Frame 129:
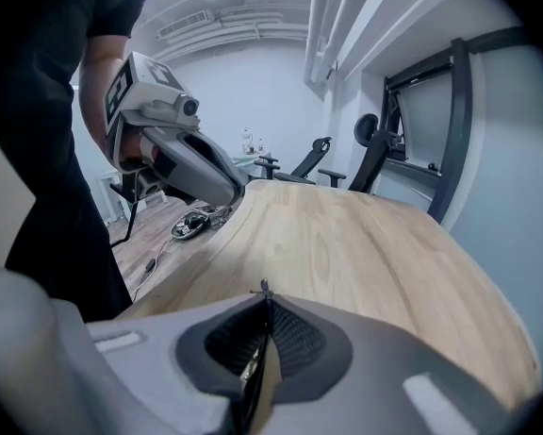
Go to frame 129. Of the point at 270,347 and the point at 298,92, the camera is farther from the point at 298,92.
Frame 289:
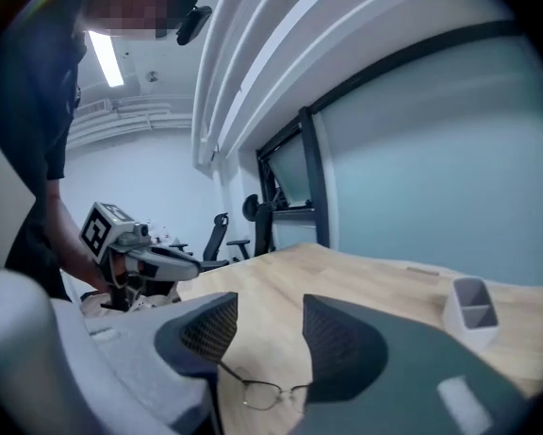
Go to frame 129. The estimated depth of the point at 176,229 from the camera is 134 cm.
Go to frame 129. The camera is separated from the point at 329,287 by 16 cm.
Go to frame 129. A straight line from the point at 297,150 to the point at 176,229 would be 218 cm long.
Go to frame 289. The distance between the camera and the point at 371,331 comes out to 4 cm.
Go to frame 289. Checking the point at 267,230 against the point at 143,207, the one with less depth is the point at 267,230.
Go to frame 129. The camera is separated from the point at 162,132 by 10 cm.
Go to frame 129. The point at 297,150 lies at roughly 233 cm from the camera.
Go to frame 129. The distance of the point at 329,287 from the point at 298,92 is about 280 cm.
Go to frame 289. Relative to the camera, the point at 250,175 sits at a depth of 190 cm.
